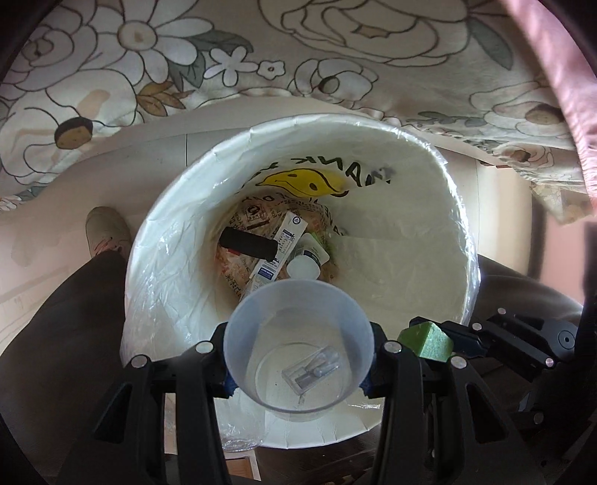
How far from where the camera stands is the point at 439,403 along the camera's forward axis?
0.176ft

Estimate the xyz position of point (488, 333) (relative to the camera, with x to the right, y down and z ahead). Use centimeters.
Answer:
(12.0, 5.5, 10.2)

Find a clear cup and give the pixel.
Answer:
(299, 343)

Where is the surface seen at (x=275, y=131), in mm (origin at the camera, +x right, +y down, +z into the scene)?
(-13, -57, 102)

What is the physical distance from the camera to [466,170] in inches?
20.73

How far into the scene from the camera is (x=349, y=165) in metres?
0.19

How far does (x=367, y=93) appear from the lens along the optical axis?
10.4 cm

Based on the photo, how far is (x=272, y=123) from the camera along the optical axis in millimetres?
98

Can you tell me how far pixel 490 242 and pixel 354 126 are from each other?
2.732ft

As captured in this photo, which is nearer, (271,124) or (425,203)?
(271,124)

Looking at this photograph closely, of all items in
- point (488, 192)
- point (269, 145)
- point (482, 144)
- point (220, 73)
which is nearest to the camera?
point (220, 73)

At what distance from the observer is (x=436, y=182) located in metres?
0.14

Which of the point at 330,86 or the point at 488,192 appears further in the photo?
the point at 488,192

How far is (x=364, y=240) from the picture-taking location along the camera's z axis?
272mm

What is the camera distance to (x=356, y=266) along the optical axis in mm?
302

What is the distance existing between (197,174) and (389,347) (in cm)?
11.1

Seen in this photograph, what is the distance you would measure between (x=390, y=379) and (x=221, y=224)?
1.065 feet
